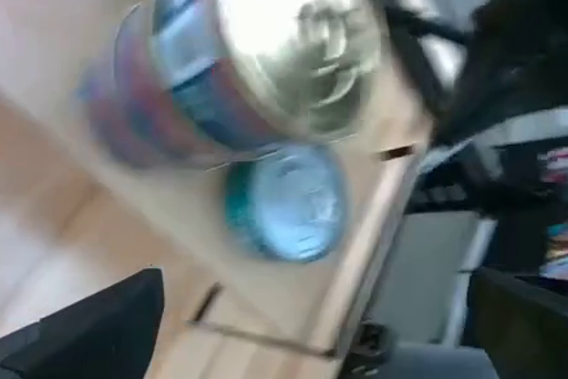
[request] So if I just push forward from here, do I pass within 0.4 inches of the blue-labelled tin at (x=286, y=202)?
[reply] no
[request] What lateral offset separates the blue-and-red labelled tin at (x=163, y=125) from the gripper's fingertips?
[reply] left 2.3 inches
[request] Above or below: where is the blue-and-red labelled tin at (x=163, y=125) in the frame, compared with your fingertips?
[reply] above
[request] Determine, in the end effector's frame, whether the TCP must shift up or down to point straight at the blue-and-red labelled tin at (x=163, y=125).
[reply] up
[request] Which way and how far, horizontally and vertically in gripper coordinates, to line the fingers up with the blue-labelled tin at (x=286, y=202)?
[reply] left 0.3 inches and down 1.0 inches
